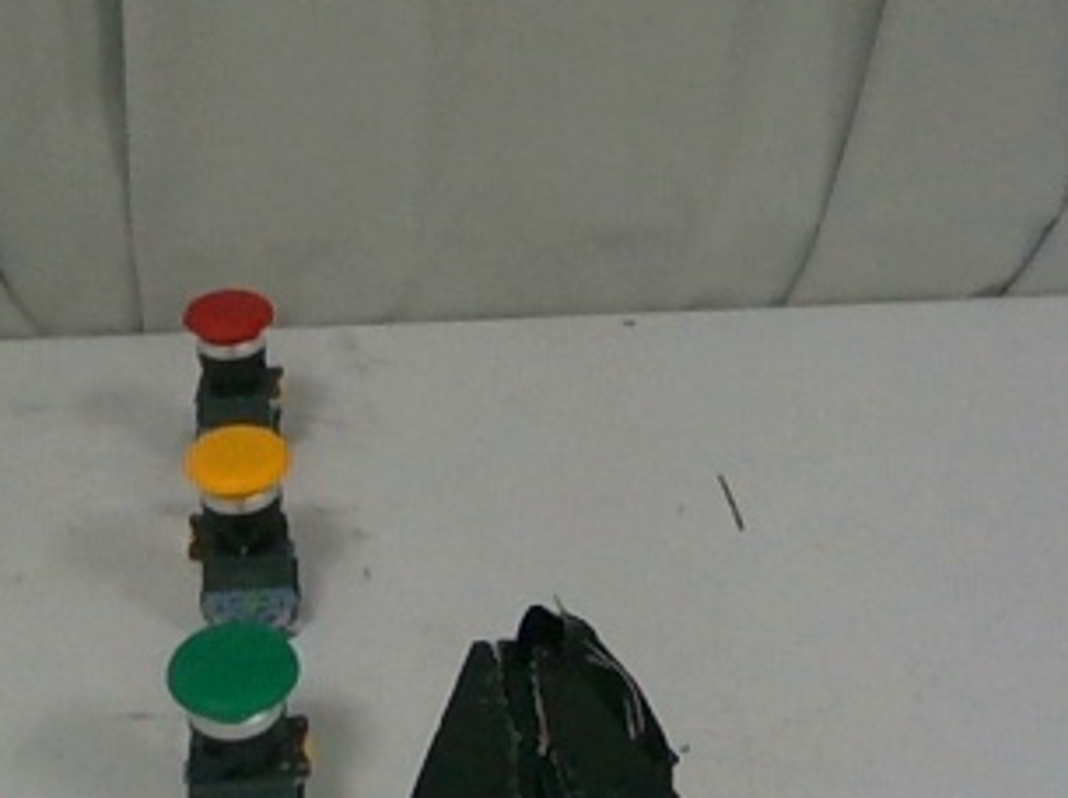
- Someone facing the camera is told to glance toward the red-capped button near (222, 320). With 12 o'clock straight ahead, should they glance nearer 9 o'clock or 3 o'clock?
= 3 o'clock
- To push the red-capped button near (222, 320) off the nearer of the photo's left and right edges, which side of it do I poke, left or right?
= right
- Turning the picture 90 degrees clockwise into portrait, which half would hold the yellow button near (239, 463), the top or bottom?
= top
